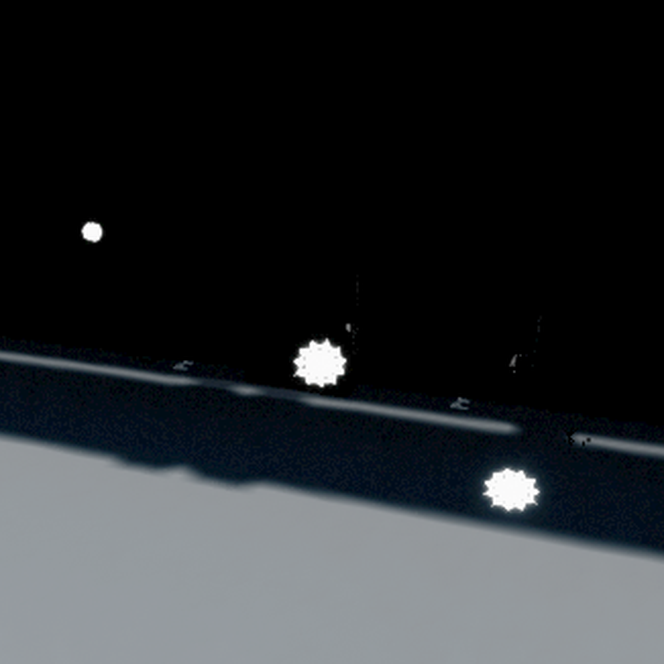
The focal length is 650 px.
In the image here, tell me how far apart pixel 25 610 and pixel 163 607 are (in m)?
0.77

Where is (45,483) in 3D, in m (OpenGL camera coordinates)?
(-2.02, -1.10, -4.49)

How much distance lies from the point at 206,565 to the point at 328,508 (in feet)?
2.93

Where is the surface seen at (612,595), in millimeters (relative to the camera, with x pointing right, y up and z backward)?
(1581, -1510, -3502)

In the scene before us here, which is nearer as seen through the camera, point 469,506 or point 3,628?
point 3,628

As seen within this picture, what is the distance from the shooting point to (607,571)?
366 cm

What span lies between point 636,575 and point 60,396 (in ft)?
15.3

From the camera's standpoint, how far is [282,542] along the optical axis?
12.8 ft

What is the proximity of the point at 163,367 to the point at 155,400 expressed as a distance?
1.91ft

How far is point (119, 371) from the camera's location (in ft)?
19.6

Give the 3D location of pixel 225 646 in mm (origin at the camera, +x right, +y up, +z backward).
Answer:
(-563, -1663, -3210)

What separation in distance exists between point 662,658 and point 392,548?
155 cm

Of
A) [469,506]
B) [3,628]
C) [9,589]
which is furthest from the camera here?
[469,506]

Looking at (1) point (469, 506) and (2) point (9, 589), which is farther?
(1) point (469, 506)

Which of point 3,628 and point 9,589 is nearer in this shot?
point 3,628

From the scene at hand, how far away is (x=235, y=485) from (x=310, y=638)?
4.66 feet

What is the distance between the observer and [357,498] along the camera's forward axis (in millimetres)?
4299

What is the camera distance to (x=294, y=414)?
17.3ft

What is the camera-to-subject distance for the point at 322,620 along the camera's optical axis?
3373mm

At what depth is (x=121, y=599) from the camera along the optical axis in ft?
11.5

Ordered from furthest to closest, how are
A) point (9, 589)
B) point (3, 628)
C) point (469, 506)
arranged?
1. point (469, 506)
2. point (9, 589)
3. point (3, 628)

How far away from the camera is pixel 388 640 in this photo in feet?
10.6

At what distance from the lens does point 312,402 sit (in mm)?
5450
